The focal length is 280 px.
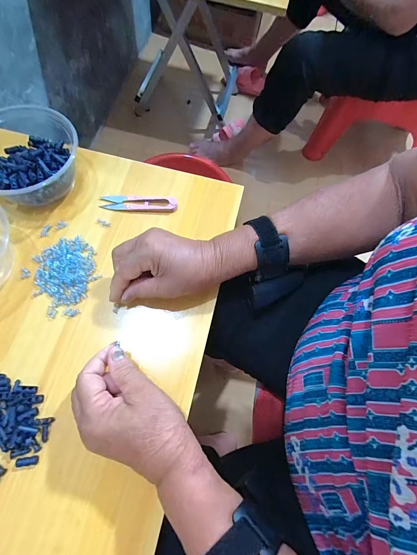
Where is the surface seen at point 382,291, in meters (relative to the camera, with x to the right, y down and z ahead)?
(0.127, 0.010, 0.208)

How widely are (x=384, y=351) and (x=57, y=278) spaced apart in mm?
337

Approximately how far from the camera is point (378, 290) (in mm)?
212

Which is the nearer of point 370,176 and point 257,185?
point 370,176

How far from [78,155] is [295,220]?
1.045ft

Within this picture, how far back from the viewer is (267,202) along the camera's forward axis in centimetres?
101.9

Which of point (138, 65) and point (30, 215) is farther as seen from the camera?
point (138, 65)

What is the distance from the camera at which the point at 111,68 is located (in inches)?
37.95

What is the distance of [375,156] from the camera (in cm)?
111.4

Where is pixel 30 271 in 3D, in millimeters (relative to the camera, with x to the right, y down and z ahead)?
(-216, -8, 346)

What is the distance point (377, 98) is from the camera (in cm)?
82.2

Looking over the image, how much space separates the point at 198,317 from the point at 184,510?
0.180 metres

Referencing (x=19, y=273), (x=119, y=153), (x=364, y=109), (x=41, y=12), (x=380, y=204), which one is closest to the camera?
(x=380, y=204)

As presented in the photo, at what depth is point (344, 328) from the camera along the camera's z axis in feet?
0.858

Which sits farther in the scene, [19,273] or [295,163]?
[295,163]

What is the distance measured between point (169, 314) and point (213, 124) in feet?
3.657

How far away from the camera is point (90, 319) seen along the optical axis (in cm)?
33.2

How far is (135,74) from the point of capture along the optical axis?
108.3 centimetres

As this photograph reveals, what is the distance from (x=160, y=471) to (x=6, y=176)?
379 millimetres

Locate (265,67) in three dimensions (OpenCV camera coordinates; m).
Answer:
(0.251, -0.922, 1.249)

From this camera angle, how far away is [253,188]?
3.385 feet

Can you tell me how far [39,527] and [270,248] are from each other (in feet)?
1.138

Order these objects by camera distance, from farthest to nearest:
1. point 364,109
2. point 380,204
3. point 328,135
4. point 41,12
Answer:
point 328,135 > point 364,109 > point 41,12 > point 380,204
